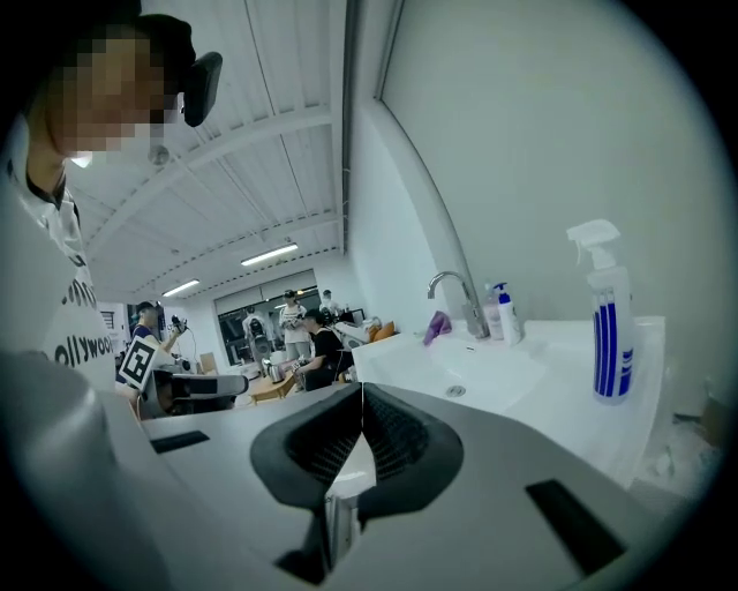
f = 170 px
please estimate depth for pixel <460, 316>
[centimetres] 80.4 cm
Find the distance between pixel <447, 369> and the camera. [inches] 23.9 in
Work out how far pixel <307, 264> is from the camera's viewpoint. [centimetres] 411.9 cm
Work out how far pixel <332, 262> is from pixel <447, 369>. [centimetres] 396.0 cm
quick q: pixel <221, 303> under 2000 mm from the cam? no
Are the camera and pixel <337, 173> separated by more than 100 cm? yes
